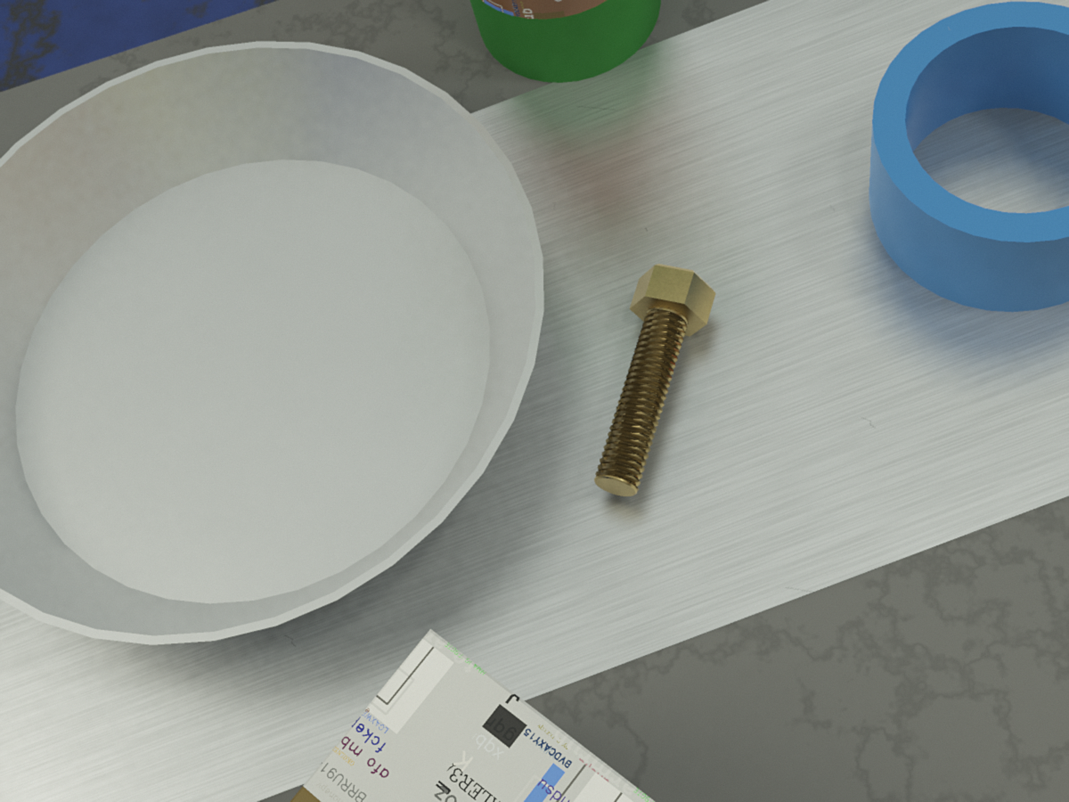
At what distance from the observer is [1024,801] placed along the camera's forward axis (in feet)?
1.586

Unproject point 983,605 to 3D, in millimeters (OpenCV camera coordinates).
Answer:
(146, 67, 511)

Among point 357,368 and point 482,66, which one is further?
point 482,66

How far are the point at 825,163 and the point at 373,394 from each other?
7.51 inches

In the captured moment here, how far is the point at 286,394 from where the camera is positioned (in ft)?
1.915

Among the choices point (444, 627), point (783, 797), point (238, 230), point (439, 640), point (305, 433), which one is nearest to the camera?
point (439, 640)

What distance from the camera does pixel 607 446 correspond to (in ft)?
1.770

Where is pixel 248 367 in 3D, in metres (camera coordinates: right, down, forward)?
(-0.108, -0.013, 0.591)

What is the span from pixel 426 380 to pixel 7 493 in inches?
6.26

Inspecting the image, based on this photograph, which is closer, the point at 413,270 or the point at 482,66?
the point at 413,270

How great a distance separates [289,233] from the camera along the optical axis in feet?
2.016

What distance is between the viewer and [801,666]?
1.682 ft

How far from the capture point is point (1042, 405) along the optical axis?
1.760 feet

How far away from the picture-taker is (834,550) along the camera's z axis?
0.527m

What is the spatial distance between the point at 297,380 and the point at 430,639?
181 millimetres

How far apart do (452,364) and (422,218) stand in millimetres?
66

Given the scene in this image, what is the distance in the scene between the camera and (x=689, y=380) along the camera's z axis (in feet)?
1.846

